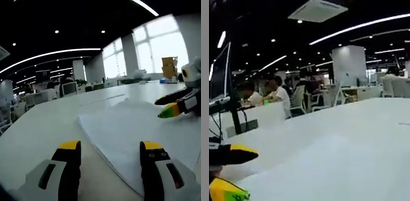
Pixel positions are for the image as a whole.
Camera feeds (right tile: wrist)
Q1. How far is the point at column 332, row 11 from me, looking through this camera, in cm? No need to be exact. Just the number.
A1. 330

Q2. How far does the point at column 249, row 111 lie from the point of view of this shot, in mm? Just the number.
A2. 2050

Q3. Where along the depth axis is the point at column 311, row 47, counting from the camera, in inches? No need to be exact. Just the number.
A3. 225

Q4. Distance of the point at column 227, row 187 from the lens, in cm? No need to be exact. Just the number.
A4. 18

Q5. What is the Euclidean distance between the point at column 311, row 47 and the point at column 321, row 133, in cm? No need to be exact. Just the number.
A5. 563

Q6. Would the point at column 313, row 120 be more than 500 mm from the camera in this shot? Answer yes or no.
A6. yes

